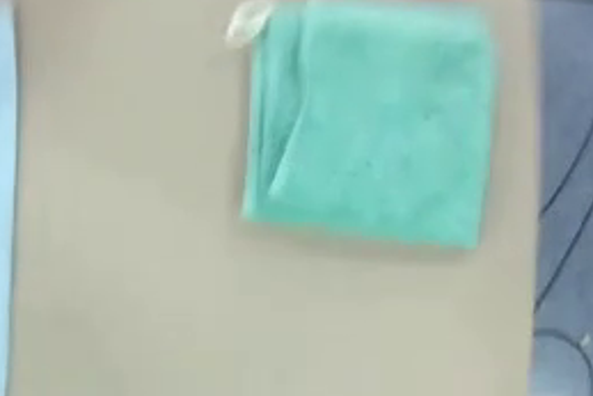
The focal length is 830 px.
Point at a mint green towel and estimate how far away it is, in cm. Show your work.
Location: (372, 88)
Edges: (251, 105), (490, 130)
Apparent size = sqrt((490 - 251)^2 + (130 - 105)^2) = 240 px
Actual size: about 17.8 cm
Depth = focal length * actual size / apparent size = 830 * 17.8 / 240 = 61.6 cm
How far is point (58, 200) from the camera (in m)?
0.637
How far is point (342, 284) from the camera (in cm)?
62.0
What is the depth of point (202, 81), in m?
0.619
